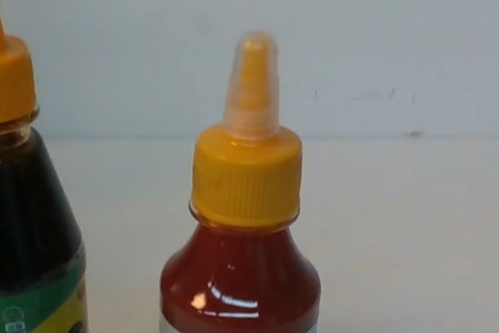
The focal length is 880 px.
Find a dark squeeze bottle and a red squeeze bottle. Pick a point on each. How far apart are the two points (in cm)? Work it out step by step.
Dark squeeze bottle: pixel (3, 302), depth: about 28.9 cm
Red squeeze bottle: pixel (240, 320), depth: about 25.5 cm
Offset in the image plane: about 7.5 cm
Depth offset = 28.9 - 25.5 = 3.4 cm
Distance = sqrt(offset in the image plane^2 + depth offset^2) = sqrt(7.5^2 + 3.4^2) = 8.2 cm
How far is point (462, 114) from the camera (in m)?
0.598
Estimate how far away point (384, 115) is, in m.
0.599
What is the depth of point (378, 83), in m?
0.585
